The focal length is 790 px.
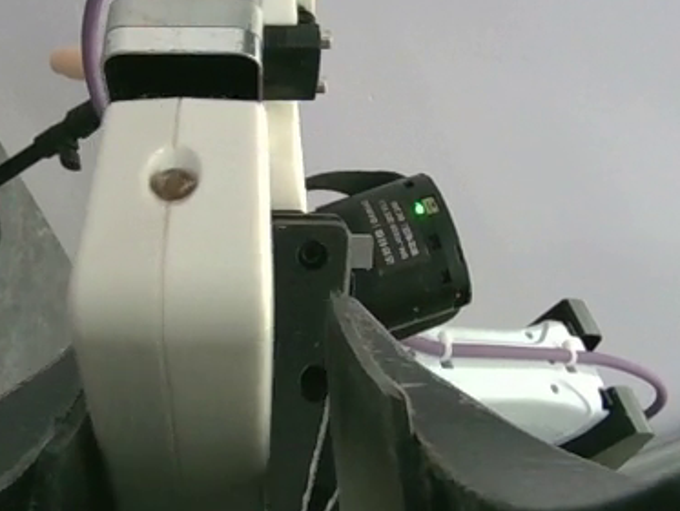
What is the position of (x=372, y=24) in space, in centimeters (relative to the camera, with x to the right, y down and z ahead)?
(3.1, -23.5, 79.5)

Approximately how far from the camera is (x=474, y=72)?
0.805 metres

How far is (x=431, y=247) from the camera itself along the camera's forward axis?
0.304 metres

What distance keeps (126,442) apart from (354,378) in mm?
32

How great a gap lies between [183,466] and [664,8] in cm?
80.5

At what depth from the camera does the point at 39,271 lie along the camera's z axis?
0.772 m

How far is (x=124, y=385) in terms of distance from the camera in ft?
0.277

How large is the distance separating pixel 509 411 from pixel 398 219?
0.197 m

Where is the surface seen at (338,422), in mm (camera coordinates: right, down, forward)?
(-1, 25, 120)

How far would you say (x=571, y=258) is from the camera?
2.809 ft

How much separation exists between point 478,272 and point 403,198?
1.856 feet

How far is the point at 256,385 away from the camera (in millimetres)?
88

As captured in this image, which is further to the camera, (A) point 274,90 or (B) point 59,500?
(A) point 274,90

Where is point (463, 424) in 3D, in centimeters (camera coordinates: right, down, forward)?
(1.3, 1.8, 9.0)

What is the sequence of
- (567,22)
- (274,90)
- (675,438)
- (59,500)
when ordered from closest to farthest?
(59,500) → (274,90) → (567,22) → (675,438)

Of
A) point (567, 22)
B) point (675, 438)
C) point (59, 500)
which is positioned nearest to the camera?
point (59, 500)

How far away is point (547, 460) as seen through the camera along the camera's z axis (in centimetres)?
7.7

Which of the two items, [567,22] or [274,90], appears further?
[567,22]

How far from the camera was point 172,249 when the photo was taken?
84mm

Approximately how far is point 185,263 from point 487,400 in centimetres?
38.8

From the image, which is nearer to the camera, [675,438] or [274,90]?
[274,90]

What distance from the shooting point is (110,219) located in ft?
0.278

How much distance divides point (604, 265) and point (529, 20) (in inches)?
10.44
